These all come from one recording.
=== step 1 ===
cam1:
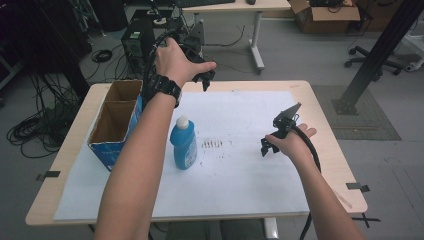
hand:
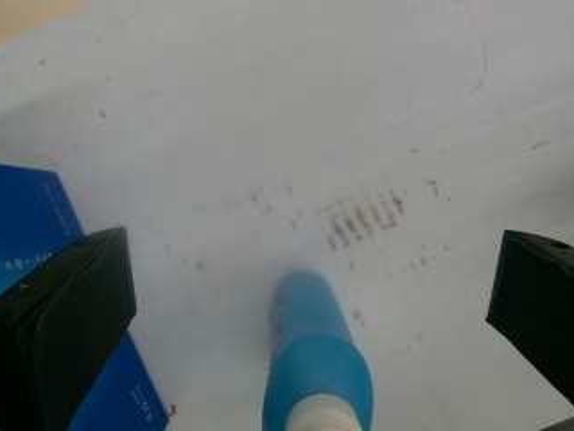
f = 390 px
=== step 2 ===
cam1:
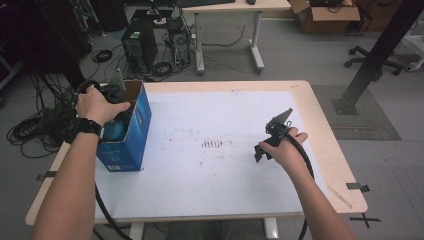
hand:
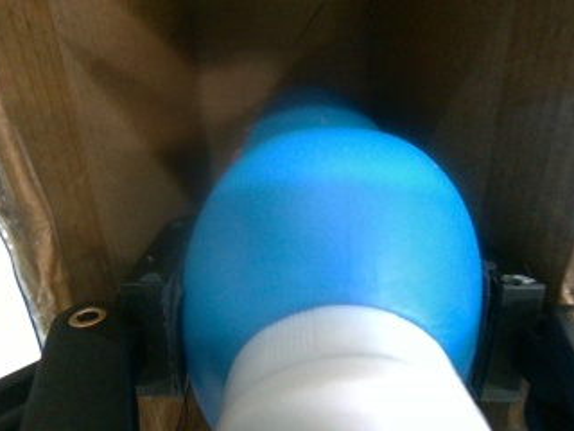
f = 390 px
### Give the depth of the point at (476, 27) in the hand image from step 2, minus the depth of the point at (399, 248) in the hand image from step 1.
-0.25 m

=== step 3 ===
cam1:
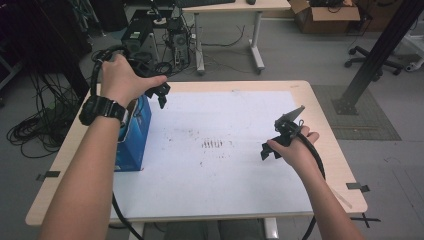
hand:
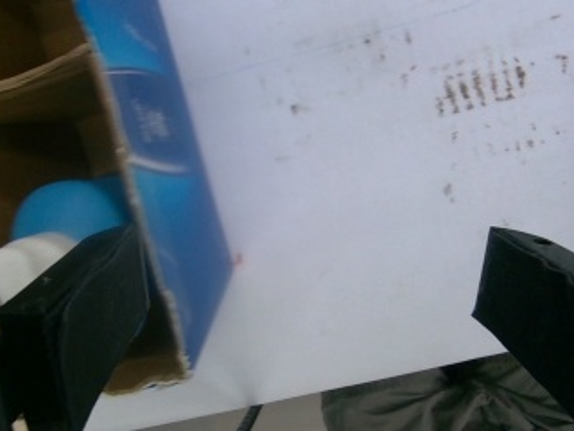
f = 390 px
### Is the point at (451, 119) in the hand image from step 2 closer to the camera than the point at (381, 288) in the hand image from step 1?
yes

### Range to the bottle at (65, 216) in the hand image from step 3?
0.17 m

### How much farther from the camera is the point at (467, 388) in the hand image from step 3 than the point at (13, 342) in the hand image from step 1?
0.44 m

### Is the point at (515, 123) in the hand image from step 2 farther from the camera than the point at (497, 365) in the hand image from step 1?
no

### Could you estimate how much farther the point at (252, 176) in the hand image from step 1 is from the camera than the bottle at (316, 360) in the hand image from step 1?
0.15 m

